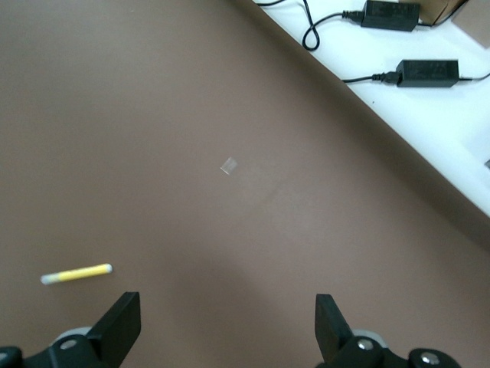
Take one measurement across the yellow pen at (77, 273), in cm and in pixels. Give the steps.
Physical size ≈ 14.5 cm
Edges: (40, 280), (112, 267)
Size in pixels = √((112 - 40)² + (280 - 267)²) = 73 px
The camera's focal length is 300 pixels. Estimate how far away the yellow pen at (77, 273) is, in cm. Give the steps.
Depth = focal length · physical size / size in pixels = 300 · 14.5 / 73 = 59.6 cm
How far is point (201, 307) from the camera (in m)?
0.541
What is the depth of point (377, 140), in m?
0.569
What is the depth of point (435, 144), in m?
0.568
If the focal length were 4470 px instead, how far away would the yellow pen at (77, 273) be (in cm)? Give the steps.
Depth = focal length · physical size / size in pixels = 4470 · 14.5 / 73 = 887.9 cm
